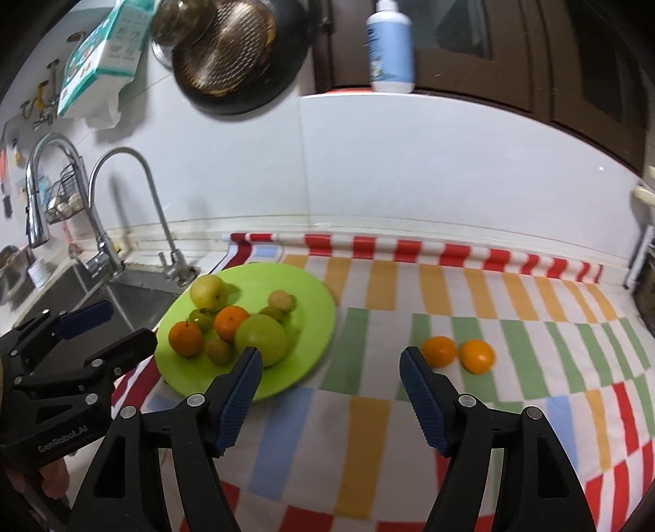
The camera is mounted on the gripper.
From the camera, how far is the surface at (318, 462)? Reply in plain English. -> The camera is separated from the surface at (318, 462) by 16.2 cm.
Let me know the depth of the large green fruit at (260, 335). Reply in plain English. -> The z-distance from the camera to the large green fruit at (260, 335) is 21.7 cm.
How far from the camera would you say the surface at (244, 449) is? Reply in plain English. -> Along the camera's viewing axis, the surface at (244, 449) is 16.8 cm out.
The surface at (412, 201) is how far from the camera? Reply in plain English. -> The z-distance from the camera to the surface at (412, 201) is 33.9 cm.
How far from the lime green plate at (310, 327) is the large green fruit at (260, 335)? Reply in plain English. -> The estimated distance from the lime green plate at (310, 327) to the large green fruit at (260, 335) is 6.3 cm.
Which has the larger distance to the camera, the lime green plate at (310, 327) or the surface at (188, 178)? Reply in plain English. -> Of the lime green plate at (310, 327) and the surface at (188, 178), the one sitting further away is the surface at (188, 178).
